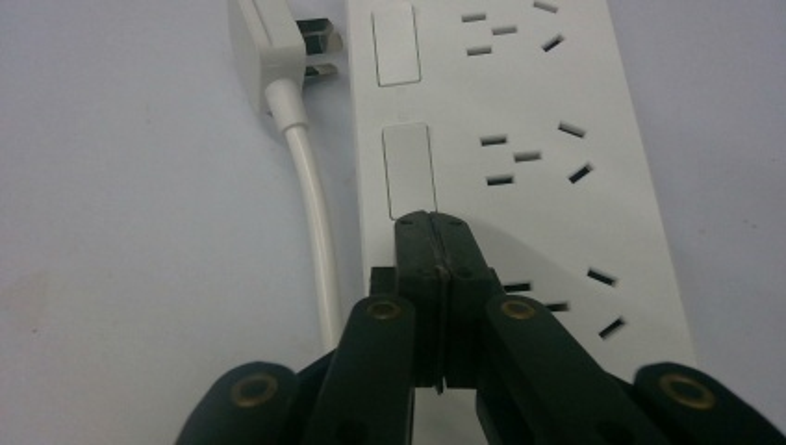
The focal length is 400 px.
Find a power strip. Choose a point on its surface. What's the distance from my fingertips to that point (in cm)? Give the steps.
Where the fingertips would meet: at (424, 245), depth ~ 11.2 cm
Power strip: at (497, 143), depth ~ 12.1 cm
Forward = object depth - fingertip depth = 12.1 - 11.2 = 0.9 cm
Right of the fingertips ~ 2.3 cm
Down from the fingertips ~ -3.0 cm
Straight-line distance = sqrt(forward**2 + right**2 + down**2) = sqrt(0.9**2 + 2.3**2 + (-3.0)**2) = 3.9 cm
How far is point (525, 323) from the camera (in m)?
0.07
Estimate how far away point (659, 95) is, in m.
0.14
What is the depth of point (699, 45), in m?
0.15
